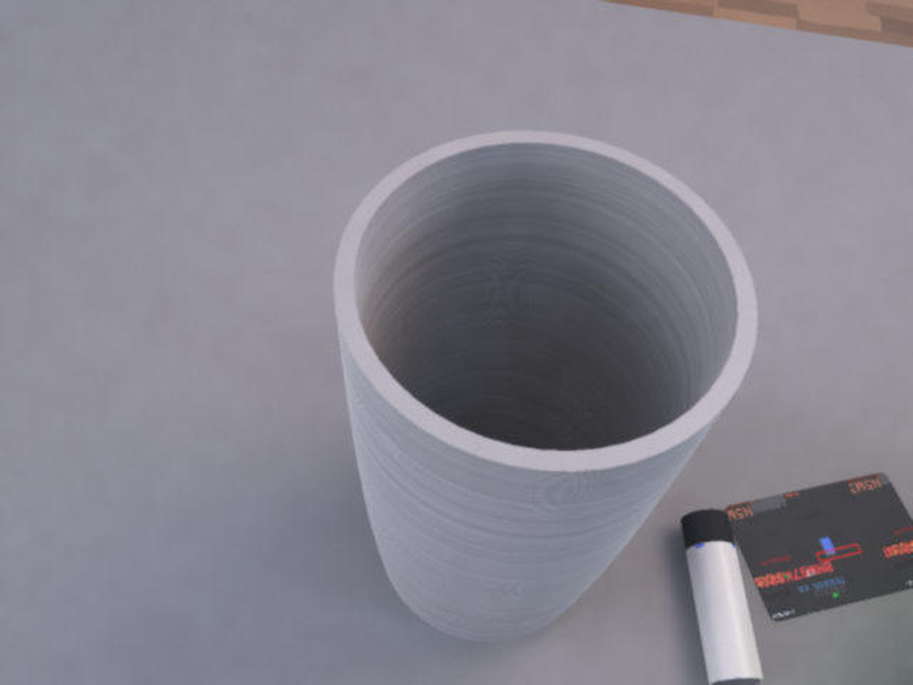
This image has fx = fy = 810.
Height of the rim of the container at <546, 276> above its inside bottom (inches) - 7.1 inches
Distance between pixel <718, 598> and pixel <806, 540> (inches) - 2.6 inches
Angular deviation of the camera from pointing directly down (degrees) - 33°
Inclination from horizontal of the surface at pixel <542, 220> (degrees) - 90°
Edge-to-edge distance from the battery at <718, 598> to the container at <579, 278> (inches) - 1.5 inches
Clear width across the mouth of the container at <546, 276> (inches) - 3.9 inches
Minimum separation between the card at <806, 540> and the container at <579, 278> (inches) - 2.5 inches
